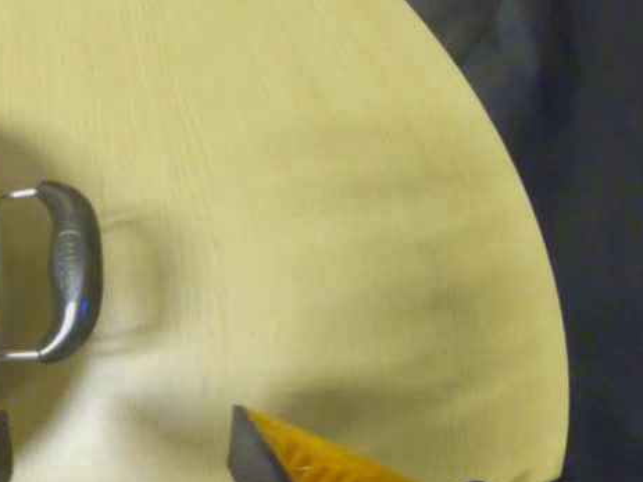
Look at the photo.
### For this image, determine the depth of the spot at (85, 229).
Roughly 5.6 inches.

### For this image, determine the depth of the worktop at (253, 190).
Roughly 9.8 inches.

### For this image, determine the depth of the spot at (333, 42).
Roughly 12.1 inches.

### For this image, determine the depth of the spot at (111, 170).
Roughly 9.3 inches.

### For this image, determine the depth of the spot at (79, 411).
Roughly 7.3 inches.

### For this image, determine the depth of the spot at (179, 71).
Roughly 10.7 inches.

